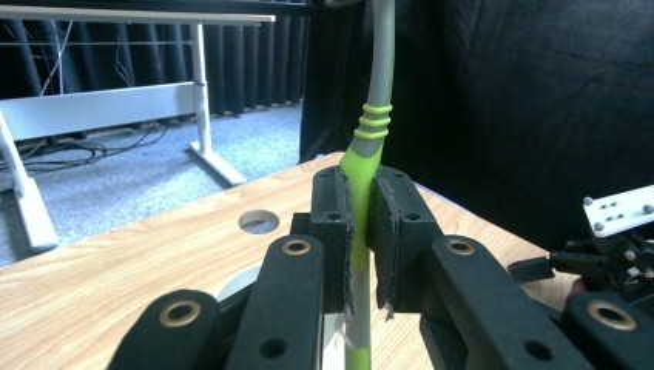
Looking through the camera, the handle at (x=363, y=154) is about 0.1 meters away.
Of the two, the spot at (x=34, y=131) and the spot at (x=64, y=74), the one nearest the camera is the spot at (x=34, y=131).
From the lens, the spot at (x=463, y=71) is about 1.2 meters away.
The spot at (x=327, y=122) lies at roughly 1.5 meters from the camera.
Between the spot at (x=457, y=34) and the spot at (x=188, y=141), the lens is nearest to the spot at (x=457, y=34).
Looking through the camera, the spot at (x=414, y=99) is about 1.3 meters away.
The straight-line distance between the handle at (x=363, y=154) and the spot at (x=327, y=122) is 1.4 meters.
